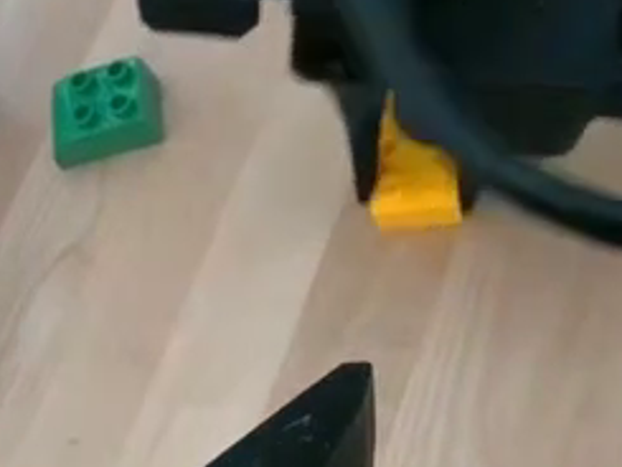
deeper object, the spot at x=217, y=371 vs the spot at x=49, y=135	the spot at x=49, y=135
deeper object, the spot at x=62, y=143 vs the spot at x=437, y=24	the spot at x=62, y=143
deeper object, the spot at x=1, y=323 vs the spot at x=463, y=387	the spot at x=1, y=323
the spot at x=242, y=242 range from camera	33.0 cm
the spot at x=62, y=143 to the spot at x=49, y=135 straight line	2.8 cm
